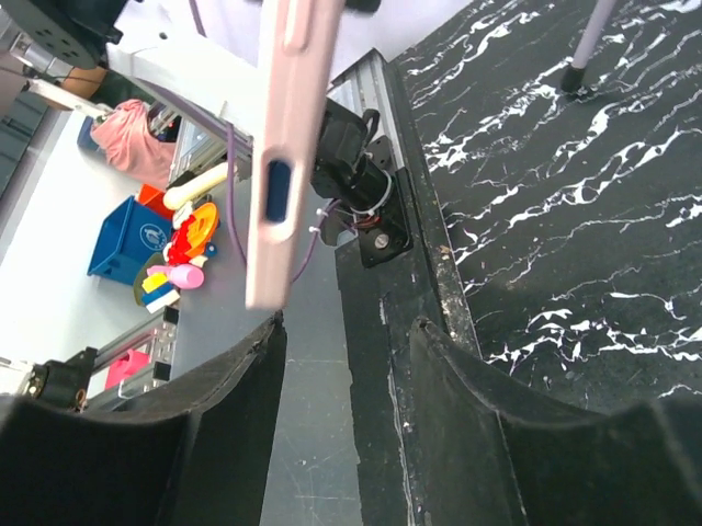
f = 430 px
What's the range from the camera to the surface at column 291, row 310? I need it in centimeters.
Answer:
Close to 58.8 cm.
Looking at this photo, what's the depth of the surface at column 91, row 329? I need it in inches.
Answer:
86.5 in.
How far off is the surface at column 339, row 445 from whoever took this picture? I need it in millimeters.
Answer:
448 mm from the camera.
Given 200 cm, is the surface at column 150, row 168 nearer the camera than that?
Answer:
yes
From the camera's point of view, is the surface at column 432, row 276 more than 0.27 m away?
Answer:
yes
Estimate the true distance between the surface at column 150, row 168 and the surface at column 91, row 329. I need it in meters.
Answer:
Best guess: 1.294 m.
